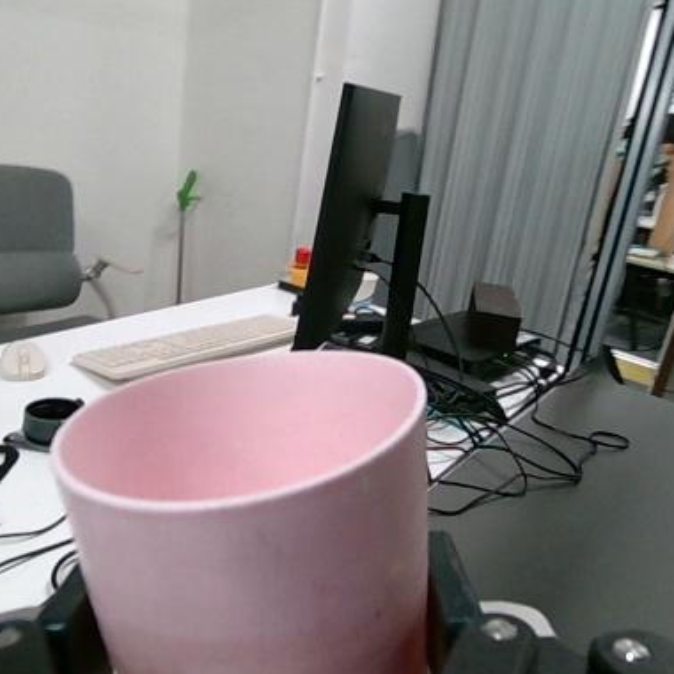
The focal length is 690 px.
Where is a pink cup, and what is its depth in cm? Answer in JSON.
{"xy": [226, 529], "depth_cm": 9.4}
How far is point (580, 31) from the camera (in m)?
2.225
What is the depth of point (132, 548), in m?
0.099
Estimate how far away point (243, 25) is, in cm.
236.8
